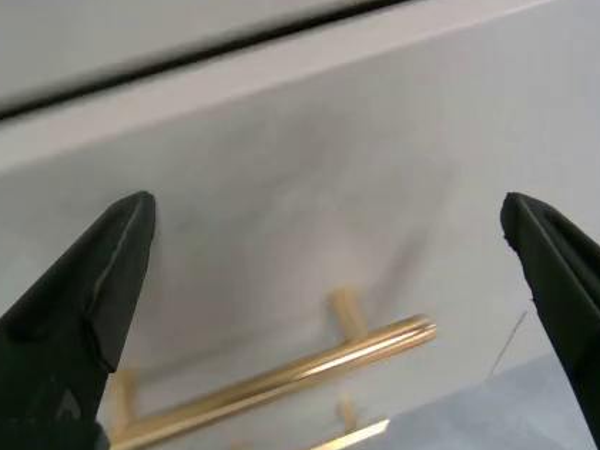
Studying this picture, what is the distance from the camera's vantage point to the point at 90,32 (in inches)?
5.13

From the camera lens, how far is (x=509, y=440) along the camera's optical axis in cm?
57.2

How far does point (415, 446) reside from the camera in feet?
1.914

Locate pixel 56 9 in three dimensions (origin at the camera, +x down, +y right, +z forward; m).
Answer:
(-0.059, -0.066, 0.124)

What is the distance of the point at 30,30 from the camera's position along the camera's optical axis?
125mm

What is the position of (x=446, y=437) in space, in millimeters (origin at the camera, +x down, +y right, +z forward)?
(265, 183, 584)

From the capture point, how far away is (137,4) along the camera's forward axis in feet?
0.423

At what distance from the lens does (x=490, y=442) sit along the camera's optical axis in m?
0.574

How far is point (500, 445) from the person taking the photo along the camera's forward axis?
1.869 ft

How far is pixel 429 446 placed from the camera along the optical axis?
58.1 centimetres
